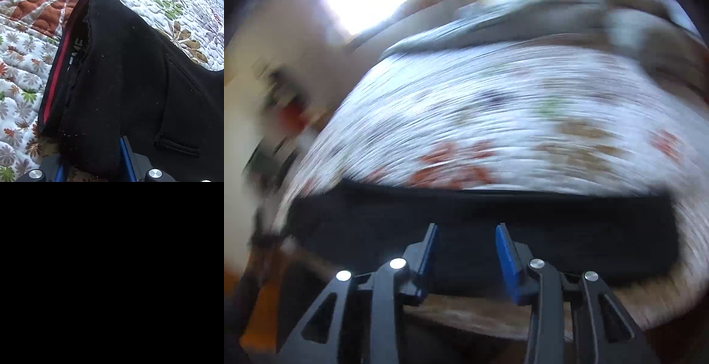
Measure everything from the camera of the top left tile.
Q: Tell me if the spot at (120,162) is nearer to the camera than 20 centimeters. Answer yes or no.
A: Yes
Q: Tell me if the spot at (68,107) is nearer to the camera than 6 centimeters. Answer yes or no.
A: No
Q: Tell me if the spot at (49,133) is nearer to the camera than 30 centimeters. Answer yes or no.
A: Yes
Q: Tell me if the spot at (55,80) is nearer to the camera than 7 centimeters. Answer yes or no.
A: No
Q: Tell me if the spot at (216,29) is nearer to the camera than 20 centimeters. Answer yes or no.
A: No
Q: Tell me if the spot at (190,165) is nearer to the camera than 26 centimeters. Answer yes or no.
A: Yes
